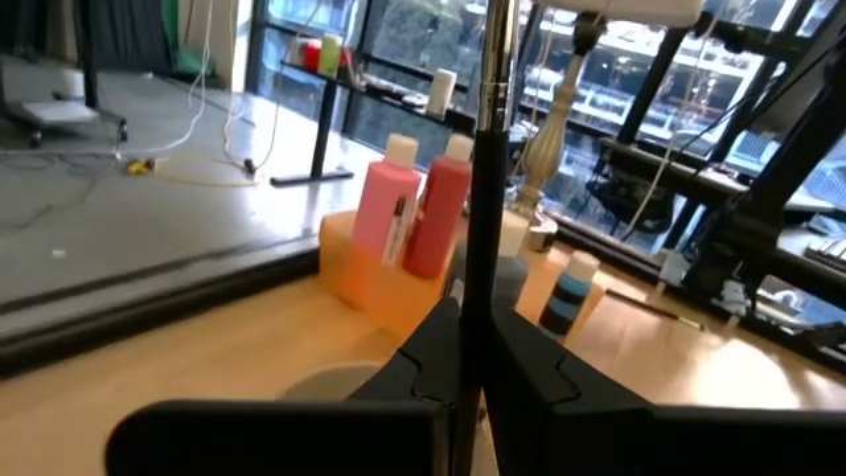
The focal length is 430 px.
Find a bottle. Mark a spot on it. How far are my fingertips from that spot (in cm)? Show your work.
Where the fingertips would meet: pixel (466, 317), depth ≈ 11.0 cm
Bottle: pixel (447, 183), depth ≈ 46.5 cm
Forward = object depth − fingertip depth = 46.5 − 11.0 = 35.5 cm
Right of the fingertips ≈ 1.2 cm
Down from the fingertips ≈ -8.3 cm
Straight-line distance = √(forward² + right² + down²) = √(35.5² + 1.2² + (-8.3)²) = 36.5 cm
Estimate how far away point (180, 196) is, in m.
2.379
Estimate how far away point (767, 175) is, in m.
0.576
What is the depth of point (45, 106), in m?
2.610
